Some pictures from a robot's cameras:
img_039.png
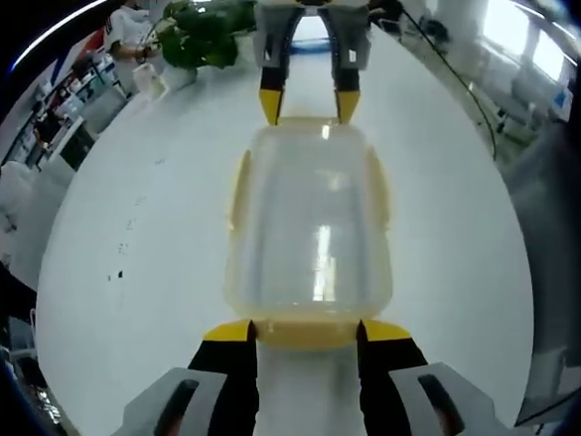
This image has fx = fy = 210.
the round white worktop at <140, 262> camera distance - 0.229 metres.
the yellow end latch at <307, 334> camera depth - 0.106 metres.
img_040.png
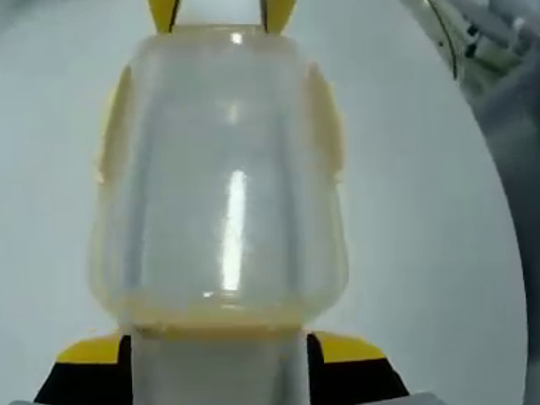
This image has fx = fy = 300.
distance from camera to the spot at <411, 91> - 0.284 metres.
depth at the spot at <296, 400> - 0.155 metres.
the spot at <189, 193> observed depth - 0.198 metres.
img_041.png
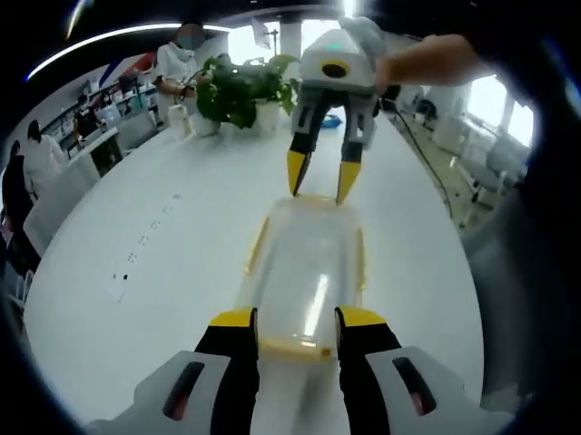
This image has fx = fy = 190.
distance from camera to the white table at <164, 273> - 0.234 metres.
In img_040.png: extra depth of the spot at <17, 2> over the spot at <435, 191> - 0.058 metres.
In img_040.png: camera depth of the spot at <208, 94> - 0.235 metres.
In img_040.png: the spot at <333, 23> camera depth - 0.316 metres.
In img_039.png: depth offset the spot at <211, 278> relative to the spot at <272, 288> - 0.034 metres.
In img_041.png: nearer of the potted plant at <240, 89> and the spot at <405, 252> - The spot at <405, 252>.
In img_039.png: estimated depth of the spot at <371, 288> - 0.166 metres.
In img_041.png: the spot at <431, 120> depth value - 2.793 metres.
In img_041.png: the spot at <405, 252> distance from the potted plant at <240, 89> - 0.555 metres.
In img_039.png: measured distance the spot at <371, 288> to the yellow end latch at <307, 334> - 0.085 metres.
